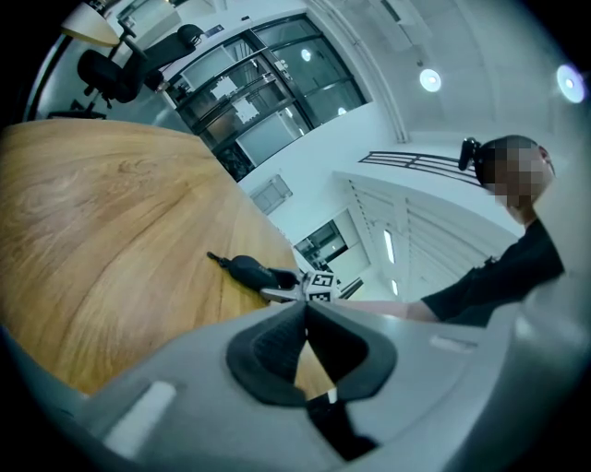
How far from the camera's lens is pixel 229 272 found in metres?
0.300

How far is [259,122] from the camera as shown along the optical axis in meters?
2.550

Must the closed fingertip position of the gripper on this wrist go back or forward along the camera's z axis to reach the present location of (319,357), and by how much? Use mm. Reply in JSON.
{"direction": "back", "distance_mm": 24}

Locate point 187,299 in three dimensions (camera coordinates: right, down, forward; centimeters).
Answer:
(-18.2, 10.4, 17.3)

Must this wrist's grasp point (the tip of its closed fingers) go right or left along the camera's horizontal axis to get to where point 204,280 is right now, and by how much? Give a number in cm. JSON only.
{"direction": "left", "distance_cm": 19.4}

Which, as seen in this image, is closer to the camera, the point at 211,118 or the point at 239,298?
the point at 239,298

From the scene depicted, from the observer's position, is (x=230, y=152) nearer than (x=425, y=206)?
No

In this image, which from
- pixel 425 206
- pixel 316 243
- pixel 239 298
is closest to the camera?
pixel 239 298

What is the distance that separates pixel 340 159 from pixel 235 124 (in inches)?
99.66

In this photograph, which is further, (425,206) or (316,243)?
(316,243)

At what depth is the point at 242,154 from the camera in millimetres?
2812

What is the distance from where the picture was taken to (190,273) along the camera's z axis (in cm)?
20.8

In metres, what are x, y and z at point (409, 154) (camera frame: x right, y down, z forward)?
(2.150, -1.601, 2.154)

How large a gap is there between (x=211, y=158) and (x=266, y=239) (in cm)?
56.6

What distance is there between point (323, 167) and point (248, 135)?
1888 millimetres

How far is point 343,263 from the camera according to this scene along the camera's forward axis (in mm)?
4932

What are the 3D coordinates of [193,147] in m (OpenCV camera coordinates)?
(-0.498, -0.396, 0.482)

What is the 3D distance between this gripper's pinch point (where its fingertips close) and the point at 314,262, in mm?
4793

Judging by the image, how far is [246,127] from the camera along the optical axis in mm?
2539

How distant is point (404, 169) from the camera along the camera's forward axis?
1779 millimetres

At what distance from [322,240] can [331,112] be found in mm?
3644

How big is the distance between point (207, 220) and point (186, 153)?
0.346m

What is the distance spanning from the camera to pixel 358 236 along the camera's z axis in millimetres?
4682

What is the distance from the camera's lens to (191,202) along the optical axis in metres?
0.317

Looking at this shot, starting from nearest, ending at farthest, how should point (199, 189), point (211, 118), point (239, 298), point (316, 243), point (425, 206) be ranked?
point (239, 298)
point (199, 189)
point (425, 206)
point (211, 118)
point (316, 243)

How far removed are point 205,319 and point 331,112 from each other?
413.3cm

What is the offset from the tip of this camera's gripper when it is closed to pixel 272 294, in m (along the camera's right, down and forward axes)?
(-0.079, 0.094, 0.208)
